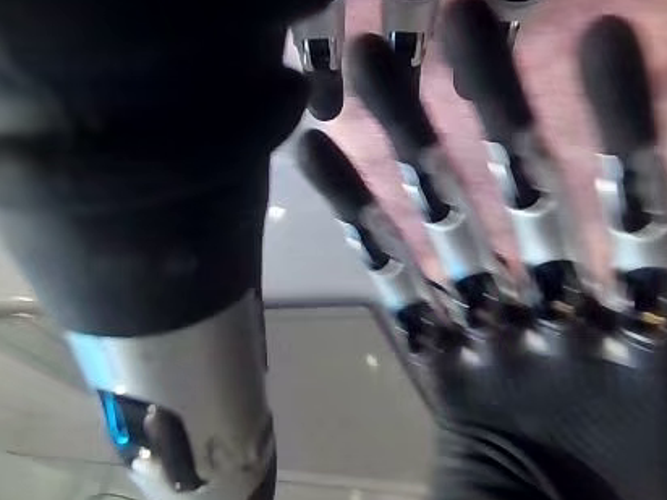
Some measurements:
Query: Distance from camera: which is greater, the surface at (x=572, y=424) or the surface at (x=245, y=478)? Tell me briefly.
Result: That would be the surface at (x=572, y=424).
Query: How far into the scene is the surface at (x=220, y=494), counting from the camera? Round it. Tell me briefly.
Result: I'd say 9 cm.
Query: From where the camera stands, is the surface at (x=638, y=159) or the surface at (x=588, y=470) closer? Tell me briefly.
Result: The surface at (x=638, y=159) is closer to the camera.
Query: Which of these is closer to the viewer: the surface at (x=635, y=182) or the surface at (x=548, y=431)? Tell me briefly.
Result: Looks like the surface at (x=635, y=182).
Query: Distance of the surface at (x=588, y=470) relative to the surface at (x=638, y=159)? Round it. Tell me briefly.
Result: It comes to 10 cm.
